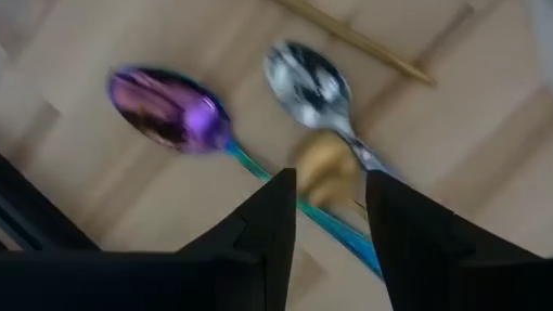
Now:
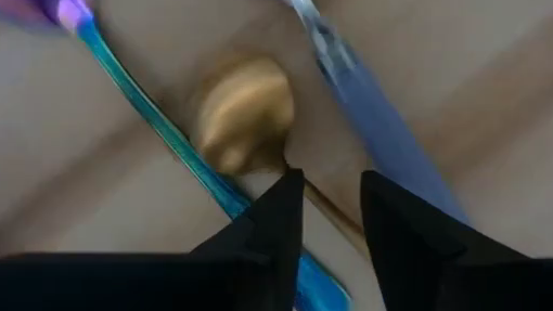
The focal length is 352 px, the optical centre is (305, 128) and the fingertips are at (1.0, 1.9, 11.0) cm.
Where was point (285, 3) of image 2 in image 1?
[338, 133]
